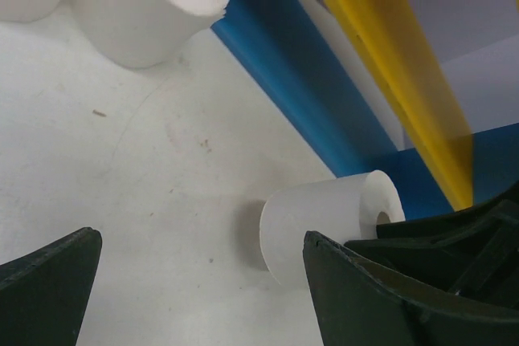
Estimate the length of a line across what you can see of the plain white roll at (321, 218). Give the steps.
Actual span: about 13.6 cm
Edges: (264, 259), (385, 174)
Span in pixels = sqrt((385 - 264)^2 + (259 - 174)^2) = 148 px
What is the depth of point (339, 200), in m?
0.294
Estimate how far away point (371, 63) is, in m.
0.392
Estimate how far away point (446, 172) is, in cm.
49.7
